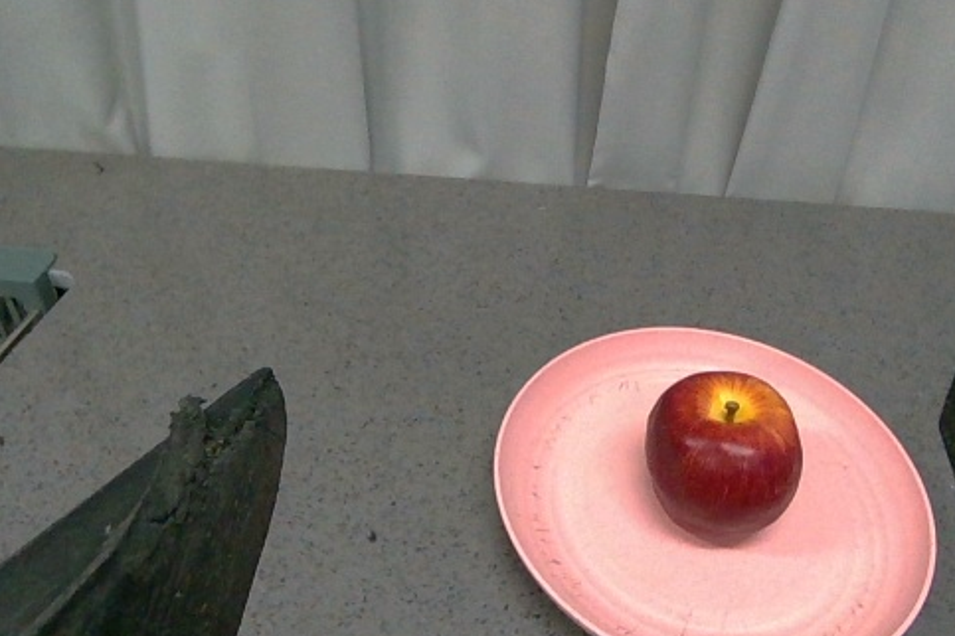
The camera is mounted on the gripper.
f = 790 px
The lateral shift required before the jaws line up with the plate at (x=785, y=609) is 11 centimeters right.
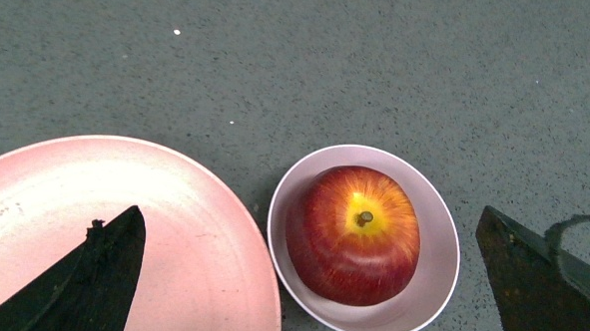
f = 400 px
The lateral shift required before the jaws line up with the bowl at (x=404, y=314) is 7 centimeters right.
